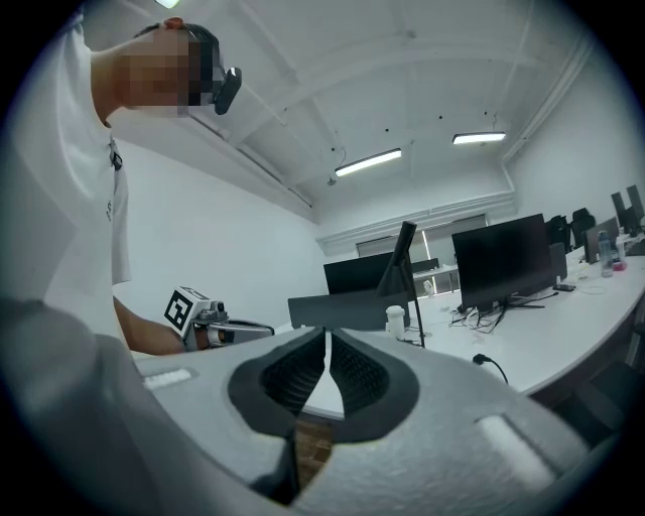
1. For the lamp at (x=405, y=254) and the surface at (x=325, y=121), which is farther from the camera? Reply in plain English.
Given the lamp at (x=405, y=254) and the surface at (x=325, y=121), the farther one from the lens is the surface at (x=325, y=121).
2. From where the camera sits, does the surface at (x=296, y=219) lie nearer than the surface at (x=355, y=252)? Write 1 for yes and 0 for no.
1
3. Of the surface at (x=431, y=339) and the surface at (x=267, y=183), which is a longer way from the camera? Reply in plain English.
Looking at the surface at (x=431, y=339) and the surface at (x=267, y=183), the one further back is the surface at (x=267, y=183).
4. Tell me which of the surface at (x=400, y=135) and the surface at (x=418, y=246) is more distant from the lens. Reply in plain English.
Of the two, the surface at (x=400, y=135) and the surface at (x=418, y=246), the farther is the surface at (x=418, y=246).
